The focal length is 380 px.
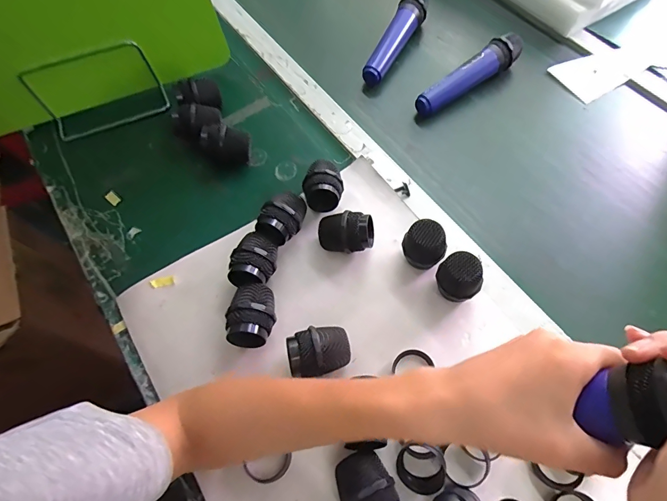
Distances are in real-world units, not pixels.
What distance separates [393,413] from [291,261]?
0.836 feet

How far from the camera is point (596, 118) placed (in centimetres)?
53.9

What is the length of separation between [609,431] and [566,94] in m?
0.55

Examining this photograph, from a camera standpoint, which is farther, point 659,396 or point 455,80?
point 455,80

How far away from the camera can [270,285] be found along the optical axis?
440 millimetres

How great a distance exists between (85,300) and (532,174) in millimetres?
889

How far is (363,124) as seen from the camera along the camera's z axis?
559 mm

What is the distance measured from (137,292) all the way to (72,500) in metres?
0.26

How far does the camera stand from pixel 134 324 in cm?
44.7

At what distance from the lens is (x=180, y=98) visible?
53.7 cm

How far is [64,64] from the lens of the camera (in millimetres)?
554

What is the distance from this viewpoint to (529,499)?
32.9 centimetres

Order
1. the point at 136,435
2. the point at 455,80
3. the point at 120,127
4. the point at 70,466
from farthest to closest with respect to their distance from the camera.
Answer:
the point at 120,127, the point at 455,80, the point at 136,435, the point at 70,466

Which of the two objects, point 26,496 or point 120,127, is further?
point 120,127

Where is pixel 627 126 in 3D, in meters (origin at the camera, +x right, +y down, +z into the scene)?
(0.437, -0.184, 0.527)

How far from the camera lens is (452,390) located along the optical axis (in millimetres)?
226

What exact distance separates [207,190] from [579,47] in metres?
0.64

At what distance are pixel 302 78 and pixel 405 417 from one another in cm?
53.0

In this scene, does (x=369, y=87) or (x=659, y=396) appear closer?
(x=659, y=396)

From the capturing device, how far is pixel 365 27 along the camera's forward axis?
1006 mm

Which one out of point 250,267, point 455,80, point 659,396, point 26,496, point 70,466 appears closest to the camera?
point 659,396

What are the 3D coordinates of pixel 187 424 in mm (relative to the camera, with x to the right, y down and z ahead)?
(-111, 135, 311)

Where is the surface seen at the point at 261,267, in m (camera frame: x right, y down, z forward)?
(-0.075, 0.018, 0.423)
